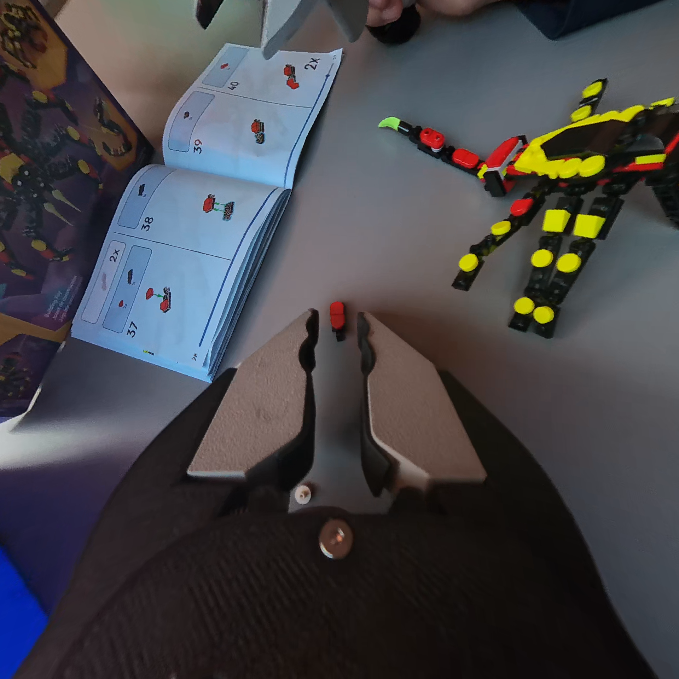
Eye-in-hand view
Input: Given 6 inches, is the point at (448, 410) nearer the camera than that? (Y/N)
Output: Y.
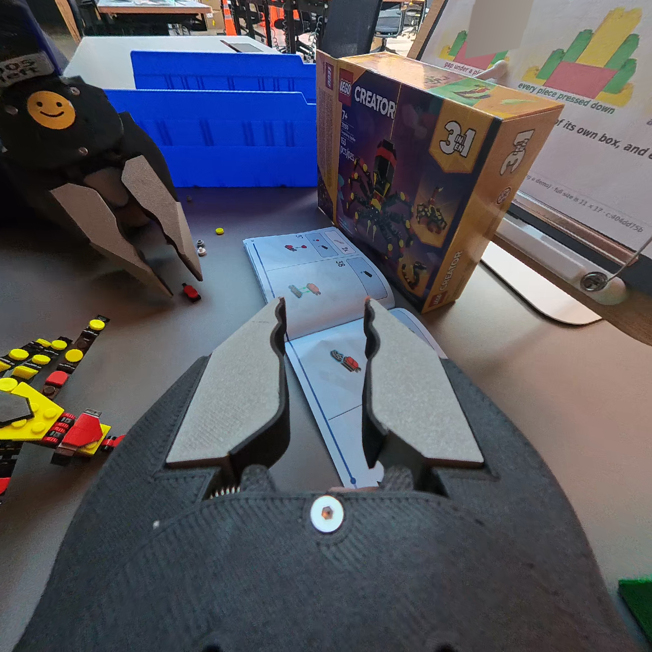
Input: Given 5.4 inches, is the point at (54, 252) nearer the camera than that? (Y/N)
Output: N.
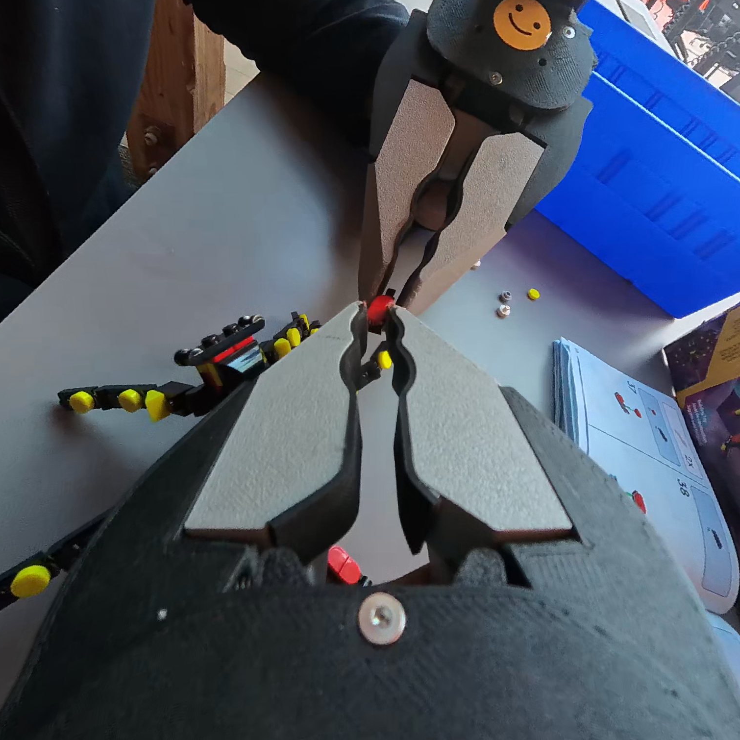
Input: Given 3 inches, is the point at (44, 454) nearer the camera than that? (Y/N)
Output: N.
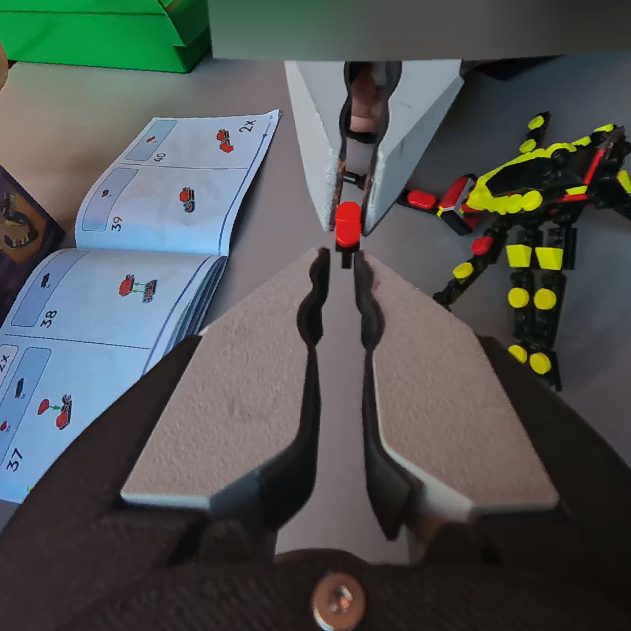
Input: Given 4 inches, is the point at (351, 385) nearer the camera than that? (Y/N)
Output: N.
